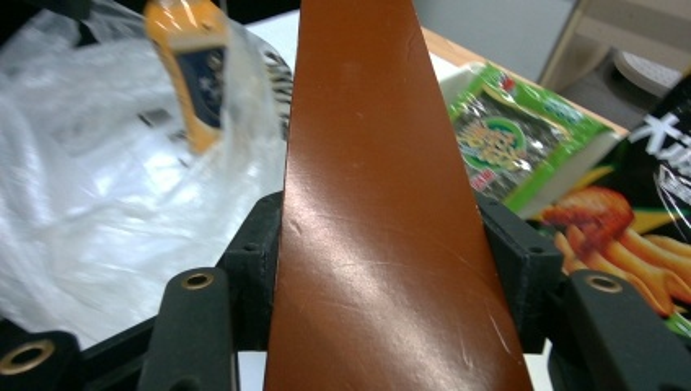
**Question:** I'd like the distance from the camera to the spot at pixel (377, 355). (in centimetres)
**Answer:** Approximately 7.0 centimetres

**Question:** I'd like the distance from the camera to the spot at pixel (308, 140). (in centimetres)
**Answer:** Approximately 10.4 centimetres

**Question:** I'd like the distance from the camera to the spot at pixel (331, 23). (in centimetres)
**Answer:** Approximately 16.5 centimetres

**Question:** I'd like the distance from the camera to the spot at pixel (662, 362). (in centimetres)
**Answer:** Approximately 4.9 centimetres

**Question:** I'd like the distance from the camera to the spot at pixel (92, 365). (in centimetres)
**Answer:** Approximately 6.0 centimetres

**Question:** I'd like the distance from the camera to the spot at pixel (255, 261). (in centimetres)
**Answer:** Approximately 7.2 centimetres

